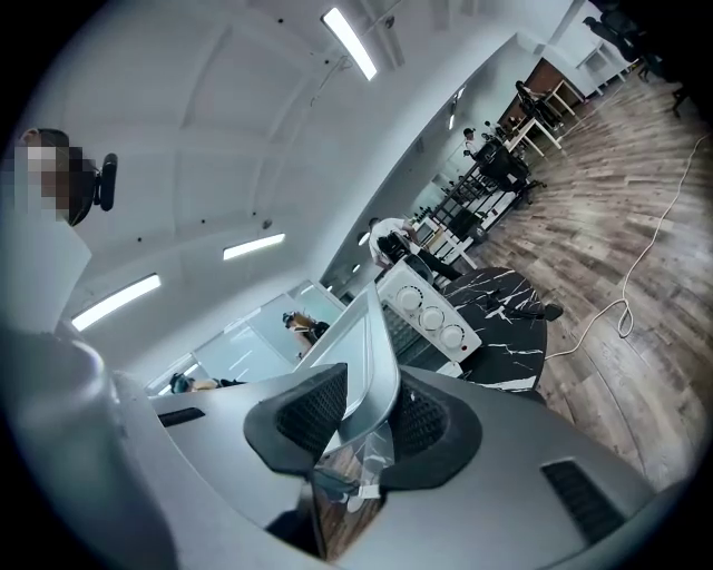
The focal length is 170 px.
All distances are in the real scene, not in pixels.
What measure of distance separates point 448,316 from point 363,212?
11.208ft

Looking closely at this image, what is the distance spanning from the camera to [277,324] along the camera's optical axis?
121.62 inches

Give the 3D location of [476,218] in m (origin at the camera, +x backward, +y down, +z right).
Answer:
(-2.864, -1.298, 2.237)

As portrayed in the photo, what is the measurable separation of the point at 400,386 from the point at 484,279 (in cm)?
59.7

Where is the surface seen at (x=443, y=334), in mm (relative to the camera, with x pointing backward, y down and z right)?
(-320, 104, 165)

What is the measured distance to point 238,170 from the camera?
2.036 meters

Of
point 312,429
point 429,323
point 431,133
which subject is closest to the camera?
point 312,429

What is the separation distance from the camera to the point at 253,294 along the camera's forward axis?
10.598 feet

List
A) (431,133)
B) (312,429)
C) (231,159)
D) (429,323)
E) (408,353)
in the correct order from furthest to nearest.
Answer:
(431,133)
(231,159)
(408,353)
(429,323)
(312,429)

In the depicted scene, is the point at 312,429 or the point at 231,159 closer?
the point at 312,429

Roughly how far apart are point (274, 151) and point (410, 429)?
3.604 m

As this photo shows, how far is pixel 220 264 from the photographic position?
8.552ft

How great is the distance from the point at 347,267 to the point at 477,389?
16.255 ft

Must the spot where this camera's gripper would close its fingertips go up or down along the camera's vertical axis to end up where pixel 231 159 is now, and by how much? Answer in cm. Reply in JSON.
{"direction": "up", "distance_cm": 191.0}

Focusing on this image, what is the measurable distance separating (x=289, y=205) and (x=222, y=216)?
1.408 meters

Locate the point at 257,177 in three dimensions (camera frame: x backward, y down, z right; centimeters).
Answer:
(-243.4, -191.1, -189.4)

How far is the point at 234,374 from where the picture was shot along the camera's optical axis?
213.9cm

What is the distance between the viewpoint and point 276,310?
3.268m

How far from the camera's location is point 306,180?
3.117 metres

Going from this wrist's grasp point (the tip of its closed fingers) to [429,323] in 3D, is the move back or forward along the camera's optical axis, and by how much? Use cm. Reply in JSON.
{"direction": "forward", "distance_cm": 20.5}

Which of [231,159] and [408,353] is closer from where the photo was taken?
[408,353]

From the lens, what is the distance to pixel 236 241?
9.140 ft

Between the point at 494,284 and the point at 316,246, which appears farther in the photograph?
the point at 316,246

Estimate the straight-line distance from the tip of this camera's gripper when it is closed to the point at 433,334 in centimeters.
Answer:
27.5

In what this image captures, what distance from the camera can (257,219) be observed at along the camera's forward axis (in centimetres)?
311.0

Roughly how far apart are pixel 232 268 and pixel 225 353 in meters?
1.620

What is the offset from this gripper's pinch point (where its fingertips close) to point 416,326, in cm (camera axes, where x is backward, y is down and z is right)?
(-22.9, 3.6, 11.6)
